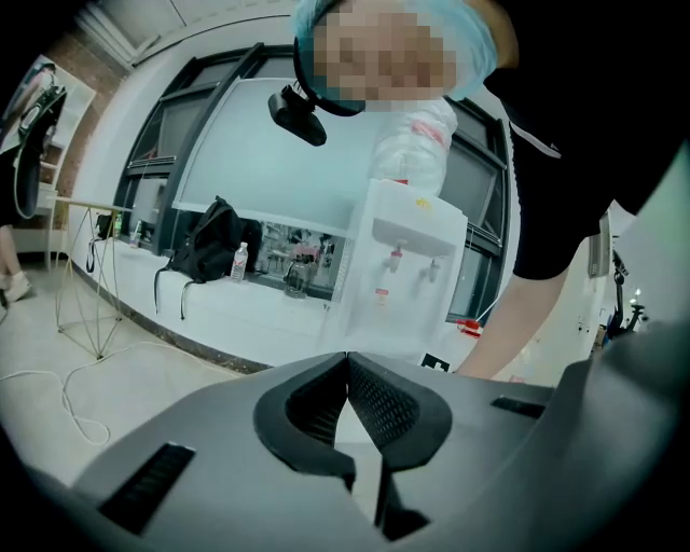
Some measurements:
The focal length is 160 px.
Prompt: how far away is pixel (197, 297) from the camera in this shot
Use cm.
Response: 61.5

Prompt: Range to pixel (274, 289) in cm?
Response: 91.9

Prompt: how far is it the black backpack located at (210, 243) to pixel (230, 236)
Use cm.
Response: 12.6

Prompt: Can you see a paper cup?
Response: no

